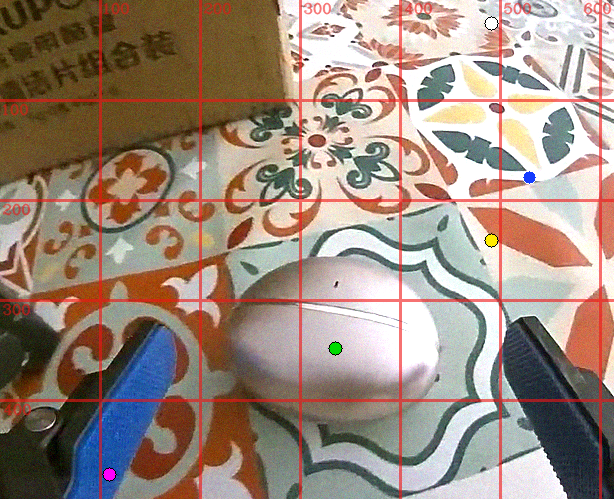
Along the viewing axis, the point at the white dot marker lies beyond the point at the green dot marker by 0.13m.
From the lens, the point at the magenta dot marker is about 0.08m away.
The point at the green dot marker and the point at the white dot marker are 0.24m apart.
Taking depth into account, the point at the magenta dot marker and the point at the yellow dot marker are 0.15m apart.
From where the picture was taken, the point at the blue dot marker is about 0.18m away.
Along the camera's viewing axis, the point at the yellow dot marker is 0.16m out.
